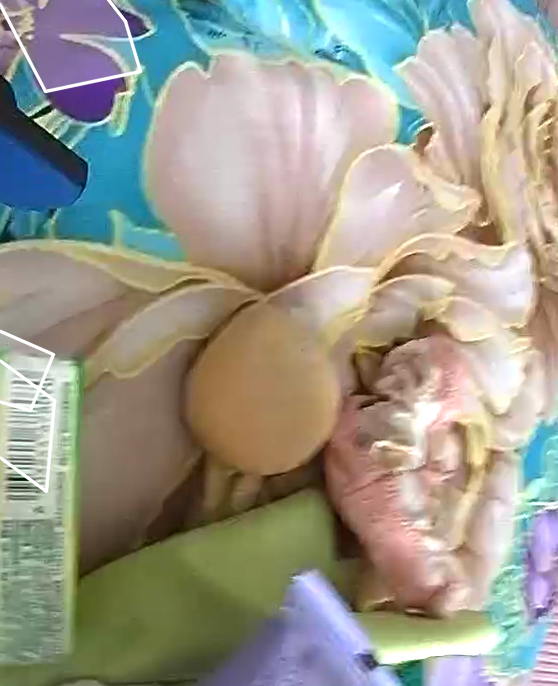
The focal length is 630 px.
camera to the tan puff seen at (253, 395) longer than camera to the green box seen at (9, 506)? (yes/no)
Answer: yes
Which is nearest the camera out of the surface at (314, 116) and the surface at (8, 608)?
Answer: Closer: the surface at (8, 608)
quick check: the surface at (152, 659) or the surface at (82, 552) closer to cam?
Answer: That would be the surface at (152, 659).
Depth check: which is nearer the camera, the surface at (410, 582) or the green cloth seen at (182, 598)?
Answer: Closer: the green cloth seen at (182, 598)
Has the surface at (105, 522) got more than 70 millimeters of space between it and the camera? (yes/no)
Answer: yes
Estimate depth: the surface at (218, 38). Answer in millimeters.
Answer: 195 millimeters or so.
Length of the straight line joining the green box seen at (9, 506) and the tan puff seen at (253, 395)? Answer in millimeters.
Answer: My estimate is 86 millimeters.
